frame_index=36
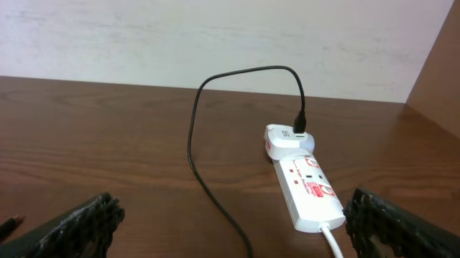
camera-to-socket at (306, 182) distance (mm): 307
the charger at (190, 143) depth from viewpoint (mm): 393
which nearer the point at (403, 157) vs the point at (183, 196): point at (183, 196)
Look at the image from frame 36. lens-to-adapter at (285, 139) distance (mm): 344
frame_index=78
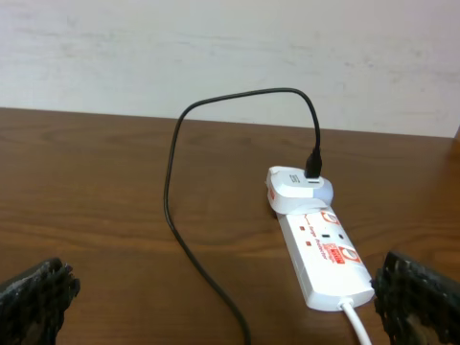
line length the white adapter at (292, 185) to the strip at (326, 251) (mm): 80
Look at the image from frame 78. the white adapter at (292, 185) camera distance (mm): 349
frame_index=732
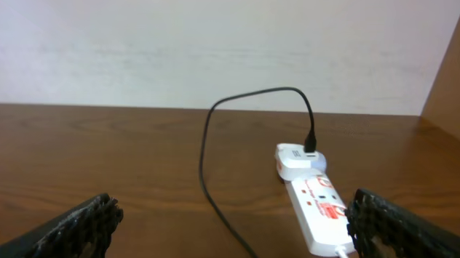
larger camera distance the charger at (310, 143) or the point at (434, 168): point at (434, 168)
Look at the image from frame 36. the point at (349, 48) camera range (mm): 582
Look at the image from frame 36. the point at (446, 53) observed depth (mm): 547
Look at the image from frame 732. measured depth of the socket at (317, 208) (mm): 300
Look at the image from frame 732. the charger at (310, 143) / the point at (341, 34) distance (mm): 353
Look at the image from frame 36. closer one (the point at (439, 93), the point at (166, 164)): point at (166, 164)
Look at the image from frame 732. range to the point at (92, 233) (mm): 83
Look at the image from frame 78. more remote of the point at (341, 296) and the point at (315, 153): point at (315, 153)
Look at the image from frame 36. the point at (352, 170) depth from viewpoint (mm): 377
